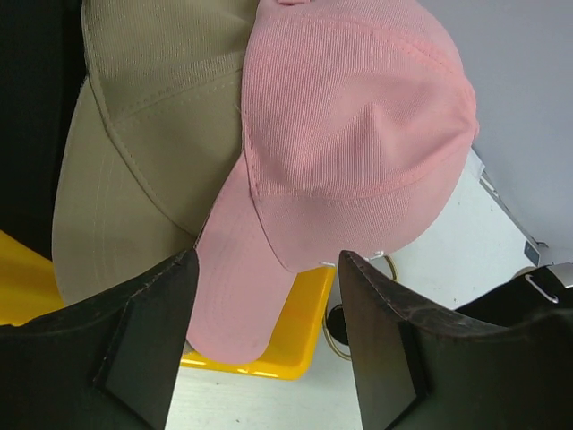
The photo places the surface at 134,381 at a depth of 88 mm.
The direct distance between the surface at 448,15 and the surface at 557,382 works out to 480 mm.
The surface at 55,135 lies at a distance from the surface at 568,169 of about 738 mm.
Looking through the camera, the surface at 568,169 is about 593 mm away.
